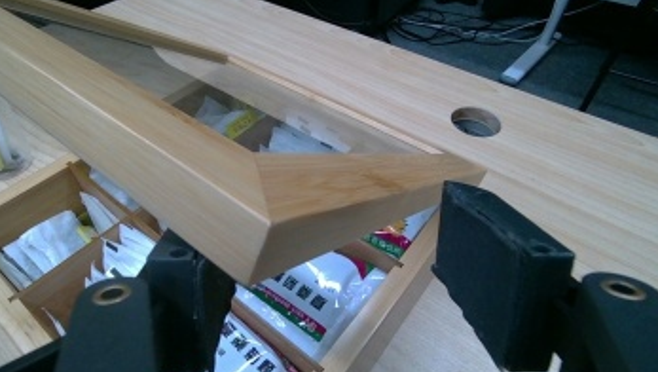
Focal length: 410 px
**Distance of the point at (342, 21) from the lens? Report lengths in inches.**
Approximately 69.8 in.

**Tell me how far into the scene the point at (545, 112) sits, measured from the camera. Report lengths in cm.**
Looks like 44.8 cm.

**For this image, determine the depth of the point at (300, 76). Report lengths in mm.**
It's roughly 474 mm from the lens.

